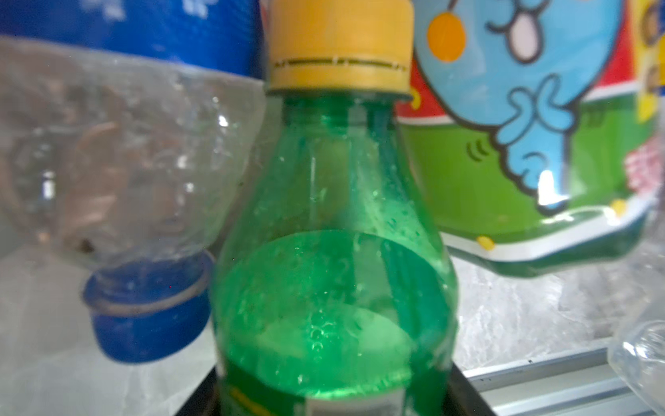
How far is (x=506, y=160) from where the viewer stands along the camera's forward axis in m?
0.06

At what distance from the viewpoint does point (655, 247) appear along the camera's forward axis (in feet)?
0.51

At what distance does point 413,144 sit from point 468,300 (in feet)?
0.34

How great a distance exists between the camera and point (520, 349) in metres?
0.16

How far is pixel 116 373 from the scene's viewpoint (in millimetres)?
117

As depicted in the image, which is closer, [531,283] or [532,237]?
[532,237]

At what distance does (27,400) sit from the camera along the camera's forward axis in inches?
4.45

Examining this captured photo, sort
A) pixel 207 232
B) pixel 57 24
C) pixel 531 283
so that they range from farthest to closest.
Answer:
1. pixel 531 283
2. pixel 207 232
3. pixel 57 24

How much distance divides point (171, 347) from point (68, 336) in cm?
6.9

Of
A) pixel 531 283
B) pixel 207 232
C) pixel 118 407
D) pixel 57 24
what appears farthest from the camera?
pixel 531 283

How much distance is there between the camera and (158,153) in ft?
0.16

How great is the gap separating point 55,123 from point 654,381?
0.26 meters

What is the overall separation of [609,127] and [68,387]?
0.19 m

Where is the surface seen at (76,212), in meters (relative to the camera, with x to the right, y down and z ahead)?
(-0.046, 0.001, 0.049)

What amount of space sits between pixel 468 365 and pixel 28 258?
0.20 meters

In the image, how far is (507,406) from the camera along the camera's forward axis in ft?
0.58

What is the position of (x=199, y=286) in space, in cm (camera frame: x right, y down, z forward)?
(-3.7, 2.0, 7.6)

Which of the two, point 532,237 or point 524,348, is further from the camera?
point 524,348

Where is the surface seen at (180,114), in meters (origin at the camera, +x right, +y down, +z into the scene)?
(-0.027, -0.015, 0.047)

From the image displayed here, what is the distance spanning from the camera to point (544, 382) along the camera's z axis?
0.18 m

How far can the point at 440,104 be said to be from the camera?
0.06m

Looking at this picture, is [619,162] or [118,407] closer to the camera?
[619,162]

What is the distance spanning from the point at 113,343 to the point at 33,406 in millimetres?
90
